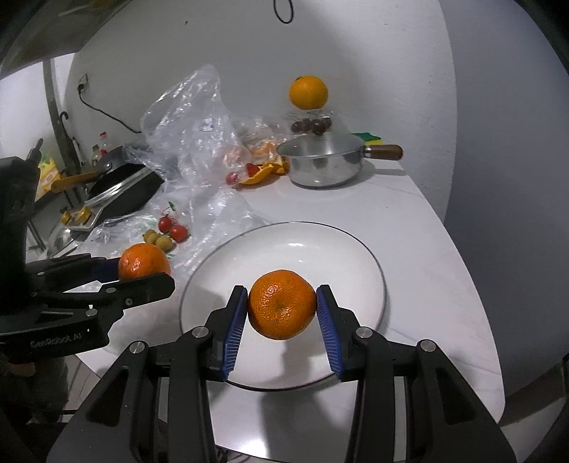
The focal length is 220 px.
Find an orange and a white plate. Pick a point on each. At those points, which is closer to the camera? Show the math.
Orange: at (281, 307), depth ≈ 10.4 cm
White plate: at (320, 253), depth ≈ 22.4 cm
Compare the depths: 10.4 < 22.4
Closer to the camera: orange
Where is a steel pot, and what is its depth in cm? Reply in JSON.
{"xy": [329, 160], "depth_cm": 32.3}
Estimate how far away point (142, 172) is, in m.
0.473
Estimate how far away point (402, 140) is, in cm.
55.2
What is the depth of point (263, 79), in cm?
53.0
